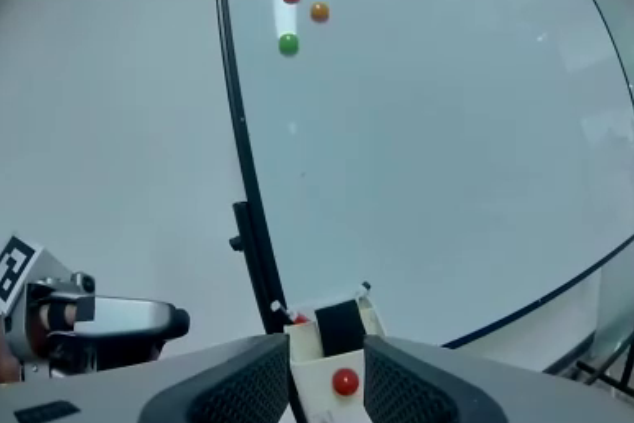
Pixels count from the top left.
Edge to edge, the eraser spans 50 mm.
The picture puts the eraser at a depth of 275 mm.
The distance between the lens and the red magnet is 241 mm.
